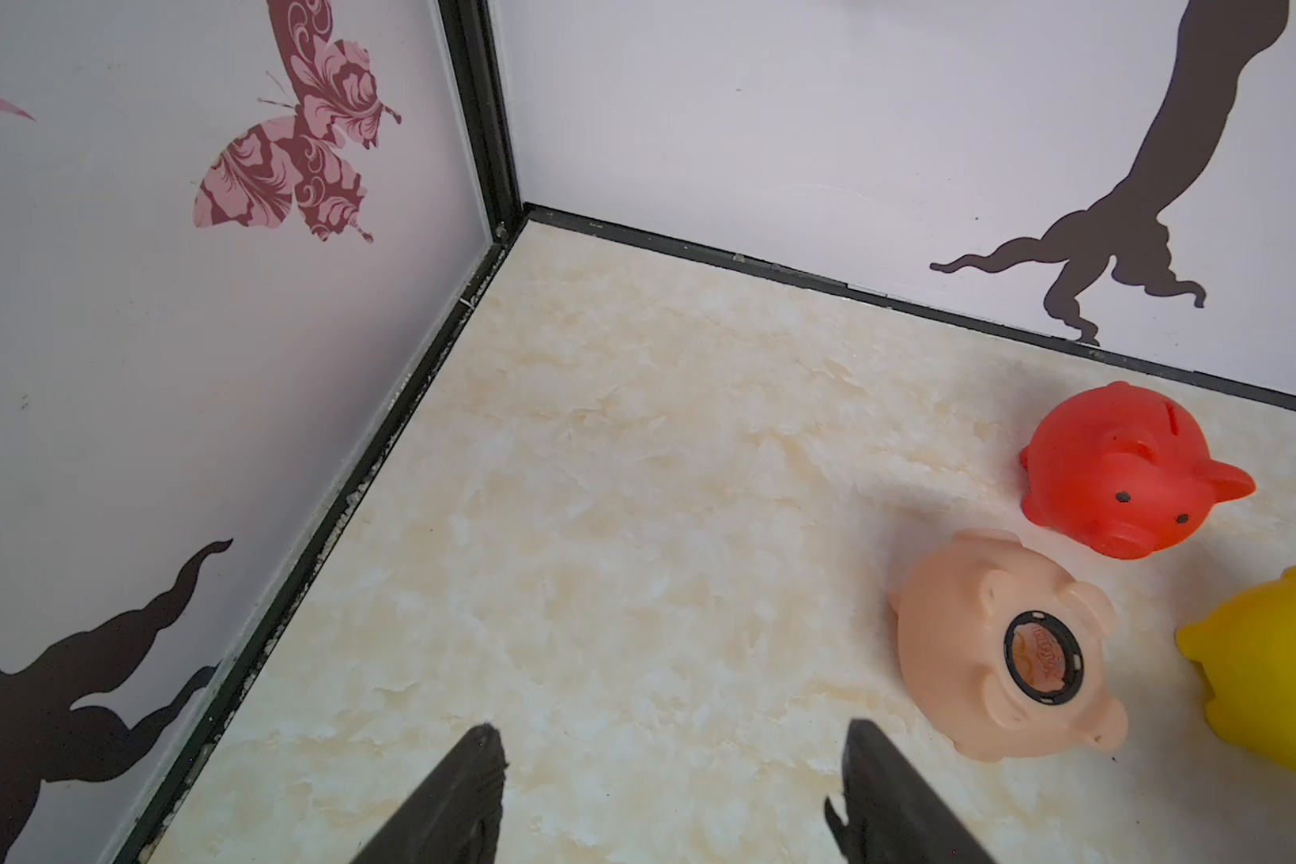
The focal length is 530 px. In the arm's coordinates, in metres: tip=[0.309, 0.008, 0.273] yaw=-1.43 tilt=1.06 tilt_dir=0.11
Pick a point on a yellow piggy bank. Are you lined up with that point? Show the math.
Yellow piggy bank: at (1279, 647)
Going straight down, the gripper lands at: (636, 808)
Offset right in the image ≈ 0.387 m
Offset up in the image ≈ 0.077 m
Image right, in the arm's axes = (cos(yaw), sin(yaw)) = (cos(-1.43), sin(-1.43)) = (0.140, -0.990)
Image up, in the arm's axes = (-sin(yaw), cos(yaw)) = (0.990, 0.140)
Move = offset right · image right + offset up · image up = 0.387 · (0.140, -0.990) + 0.077 · (0.990, 0.140) = (0.130, -0.372) m
New position = tip + move = (0.309, 0.008) + (0.130, -0.372) = (0.439, -0.364) m
Length of the move = √(0.130² + (-0.372)²) = 0.394 m
Lined up (within 0.02 m)? 0.394 ≥ 0.02, so no
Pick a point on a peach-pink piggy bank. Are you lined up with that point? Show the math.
Peach-pink piggy bank: at (1005, 630)
Going straight down, the gripper lands at: (636, 808)
Offset right in the image ≈ 0.192 m
Offset up in the image ≈ 0.074 m
Image right, in the arm's axes = (cos(yaw), sin(yaw)) = (cos(-1.43), sin(-1.43)) = (0.140, -0.990)
Image up, in the arm's axes = (-sin(yaw), cos(yaw)) = (0.990, 0.140)
Move = offset right · image right + offset up · image up = 0.192 · (0.140, -0.990) + 0.074 · (0.990, 0.140) = (0.100, -0.180) m
New position = tip + move = (0.309, 0.008) + (0.100, -0.180) = (0.409, -0.172) m
Length of the move = √(0.100² + (-0.180)²) = 0.206 m
Lined up (within 0.02 m)? 0.206 ≥ 0.02, so no
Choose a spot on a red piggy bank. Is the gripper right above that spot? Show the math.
Red piggy bank: at (1127, 479)
Going straight down, the gripper lands at: (636, 808)
Offset right in the image ≈ 0.317 m
Offset up in the image ≈ 0.171 m
Image right, in the arm's axes = (cos(yaw), sin(yaw)) = (cos(-1.43), sin(-1.43)) = (0.140, -0.990)
Image up, in the arm's axes = (-sin(yaw), cos(yaw)) = (0.990, 0.140)
Move = offset right · image right + offset up · image up = 0.317 · (0.140, -0.990) + 0.171 · (0.990, 0.140) = (0.214, -0.290) m
New position = tip + move = (0.309, 0.008) + (0.214, -0.290) = (0.523, -0.282) m
Length of the move = √(0.214² + (-0.290)²) = 0.360 m
Lined up (within 0.02 m)? 0.360 ≥ 0.02, so no
